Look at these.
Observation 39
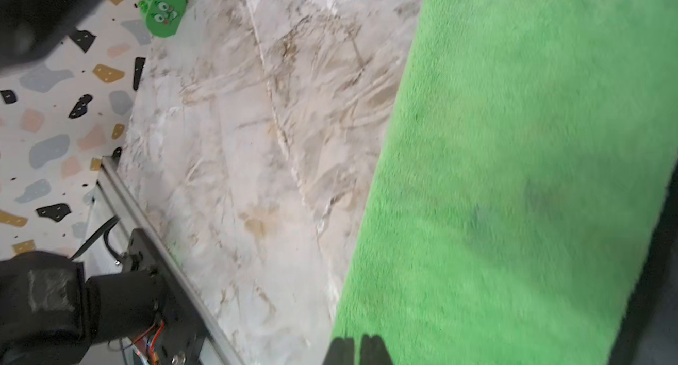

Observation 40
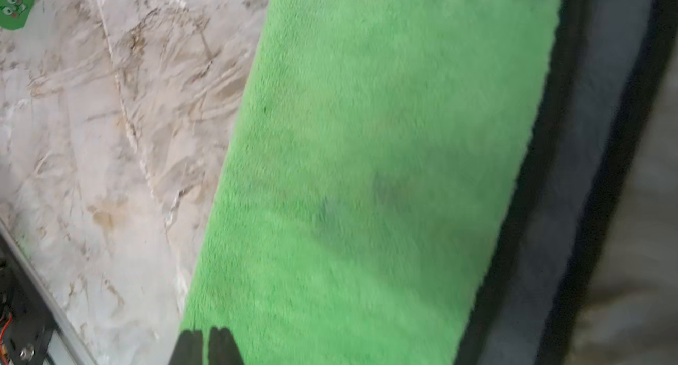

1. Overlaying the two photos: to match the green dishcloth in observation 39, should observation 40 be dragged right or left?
Right.
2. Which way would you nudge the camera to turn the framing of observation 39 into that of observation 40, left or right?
Right.
